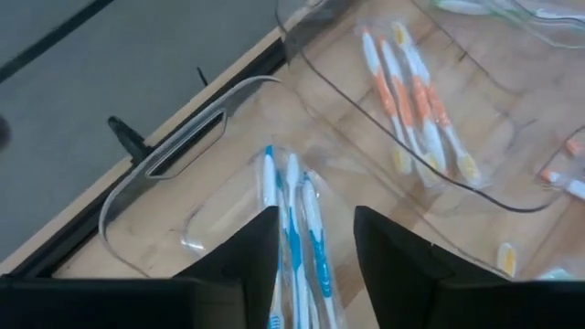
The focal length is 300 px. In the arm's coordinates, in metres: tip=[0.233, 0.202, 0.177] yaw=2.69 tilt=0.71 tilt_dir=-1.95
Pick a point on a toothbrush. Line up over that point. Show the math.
Toothbrush: pixel (403, 161)
Going straight down, the gripper lands at: (319, 253)
Error right in the picture ≈ 0.091 m
Error up in the picture ≈ 0.092 m
Picture right, in the arm's axes = (cos(yaw), sin(yaw)) = (cos(2.69), sin(2.69)) = (-0.900, 0.436)
Picture up, in the arm's axes = (-sin(yaw), cos(yaw)) = (-0.436, -0.900)
Move = error right * picture right + error up * picture up = 0.091 * (-0.900, 0.436) + 0.092 * (-0.436, -0.900) = (-0.122, -0.043) m
Goal = tip + move = (0.233, 0.202) + (-0.122, -0.043) = (0.111, 0.159) m
Length of the move = sqrt((-0.122)^2 + (-0.043)^2) = 0.129 m
Lined up to begin with (within 0.02 m)? 0.129 >= 0.02, so no
